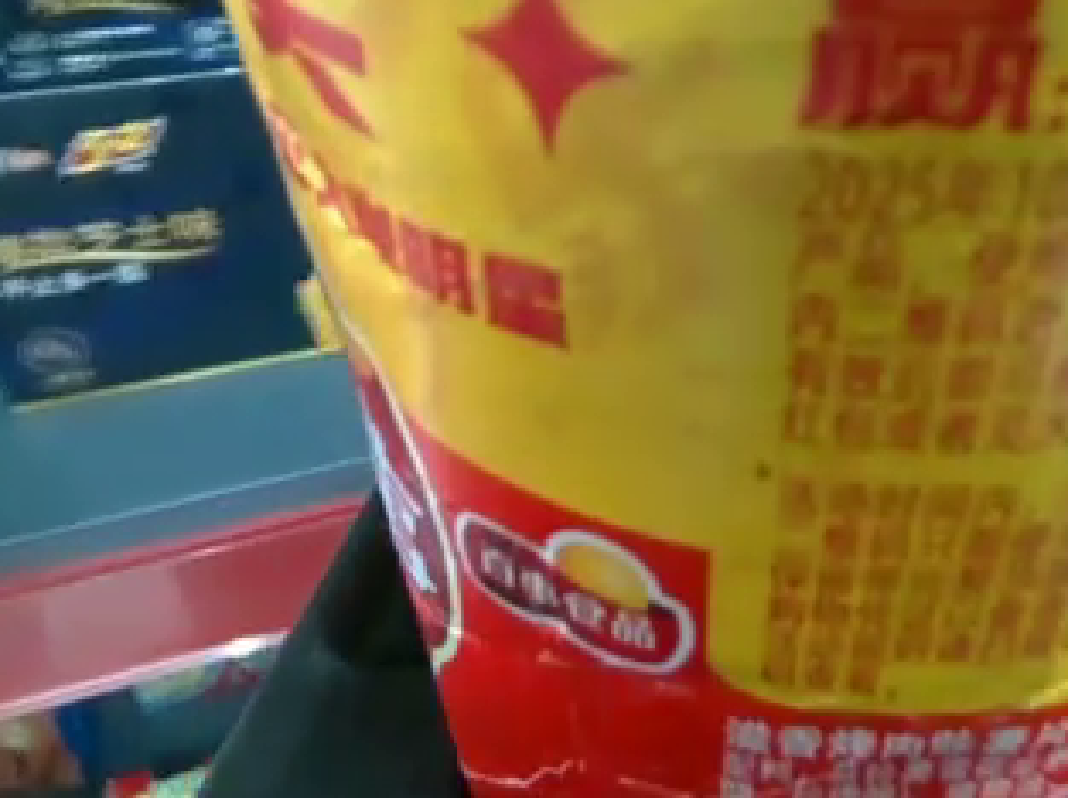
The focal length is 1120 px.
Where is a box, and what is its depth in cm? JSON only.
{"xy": [80, 155], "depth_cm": 27.7}
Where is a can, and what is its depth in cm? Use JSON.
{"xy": [916, 124], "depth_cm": 4.0}
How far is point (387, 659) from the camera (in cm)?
8.7
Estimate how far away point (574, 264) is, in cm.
4.6
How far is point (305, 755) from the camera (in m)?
0.079
